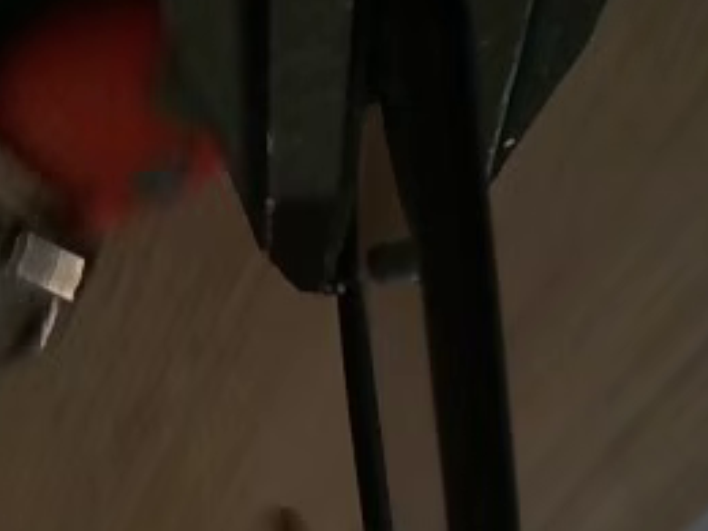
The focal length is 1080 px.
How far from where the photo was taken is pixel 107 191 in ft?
0.59

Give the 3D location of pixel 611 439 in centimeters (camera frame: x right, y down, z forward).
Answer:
(9.9, 6.8, 42.3)

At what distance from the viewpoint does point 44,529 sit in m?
0.27

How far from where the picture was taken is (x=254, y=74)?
0.08m

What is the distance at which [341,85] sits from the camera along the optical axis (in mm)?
79

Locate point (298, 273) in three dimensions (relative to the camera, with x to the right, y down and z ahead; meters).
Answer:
(-0.005, 0.001, 0.098)

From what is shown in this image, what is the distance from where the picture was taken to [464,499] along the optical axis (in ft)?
0.21

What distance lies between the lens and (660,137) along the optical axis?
0.920ft

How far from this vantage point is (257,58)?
0.08 metres

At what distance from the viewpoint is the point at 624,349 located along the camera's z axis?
0.37 m

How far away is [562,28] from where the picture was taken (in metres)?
0.08

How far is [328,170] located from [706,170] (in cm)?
23.8

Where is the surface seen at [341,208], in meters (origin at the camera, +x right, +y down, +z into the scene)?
(-0.001, -0.004, 0.090)
